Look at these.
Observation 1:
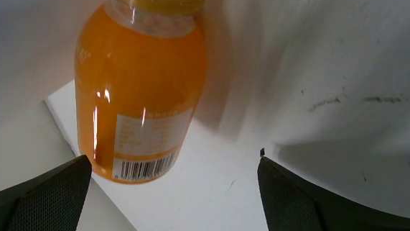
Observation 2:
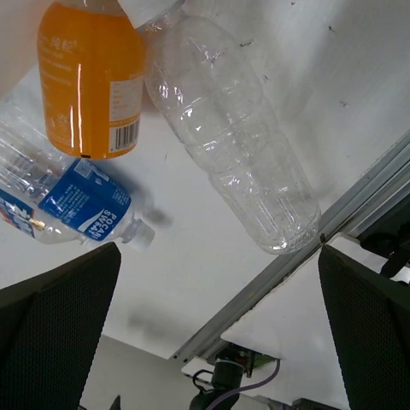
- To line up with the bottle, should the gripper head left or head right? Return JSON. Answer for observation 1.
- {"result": "left"}
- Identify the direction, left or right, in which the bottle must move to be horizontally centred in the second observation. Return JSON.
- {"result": "right"}
